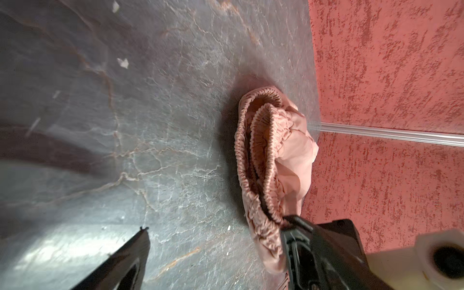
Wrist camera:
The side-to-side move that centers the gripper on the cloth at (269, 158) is 4.0 centimetres to the right.
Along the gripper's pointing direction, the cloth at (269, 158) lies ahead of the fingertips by 7.5 centimetres.
